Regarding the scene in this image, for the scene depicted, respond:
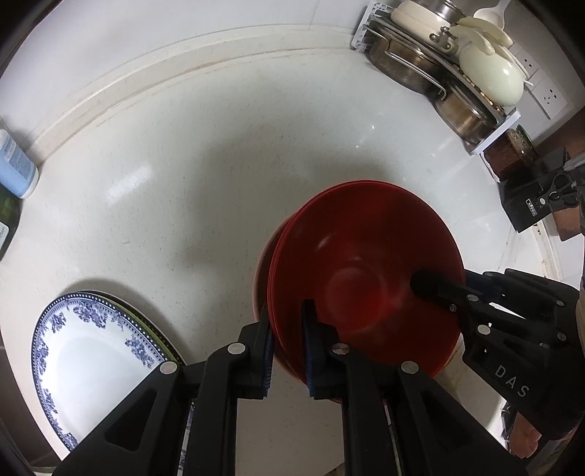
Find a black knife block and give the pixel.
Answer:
(538, 197)

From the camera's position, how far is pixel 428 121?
13.06 inches

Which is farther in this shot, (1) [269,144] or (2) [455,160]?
(2) [455,160]

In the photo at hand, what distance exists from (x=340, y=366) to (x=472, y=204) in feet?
1.239

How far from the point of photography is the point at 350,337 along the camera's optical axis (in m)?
0.145

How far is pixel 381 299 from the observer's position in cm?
15.2

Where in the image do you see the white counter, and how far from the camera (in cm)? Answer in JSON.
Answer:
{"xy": [182, 182], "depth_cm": 20.1}

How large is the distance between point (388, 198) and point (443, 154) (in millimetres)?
307

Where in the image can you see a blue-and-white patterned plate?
(91, 351)

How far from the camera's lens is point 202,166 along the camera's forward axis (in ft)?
0.690

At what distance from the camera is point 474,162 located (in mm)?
332

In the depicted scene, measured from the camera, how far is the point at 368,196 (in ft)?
0.418

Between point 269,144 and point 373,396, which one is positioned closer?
point 373,396

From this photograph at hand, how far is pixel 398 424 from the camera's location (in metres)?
0.050

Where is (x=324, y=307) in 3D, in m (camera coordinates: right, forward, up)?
(0.024, 0.147, -0.040)

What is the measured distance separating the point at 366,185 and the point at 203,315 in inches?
6.14

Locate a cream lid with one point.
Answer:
(422, 21)

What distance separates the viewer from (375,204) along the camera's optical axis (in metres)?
0.131

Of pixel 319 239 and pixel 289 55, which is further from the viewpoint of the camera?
pixel 289 55

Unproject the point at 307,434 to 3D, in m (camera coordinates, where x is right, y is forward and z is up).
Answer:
(0.016, 0.152, -0.167)
